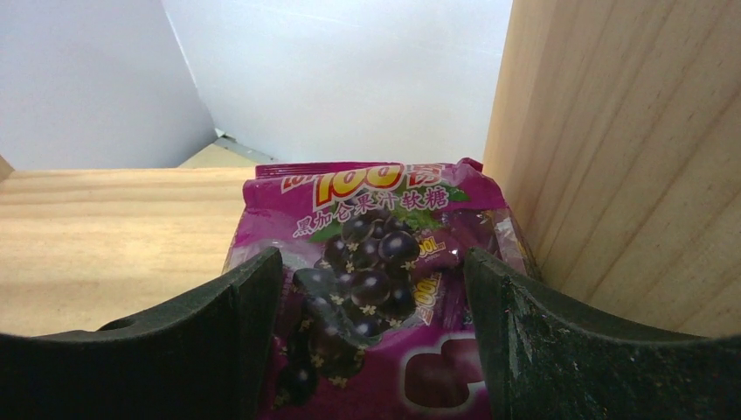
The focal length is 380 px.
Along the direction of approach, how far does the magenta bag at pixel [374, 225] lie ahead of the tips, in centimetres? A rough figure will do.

Approximately 1 centimetre

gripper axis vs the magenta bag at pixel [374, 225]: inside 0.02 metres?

Yes

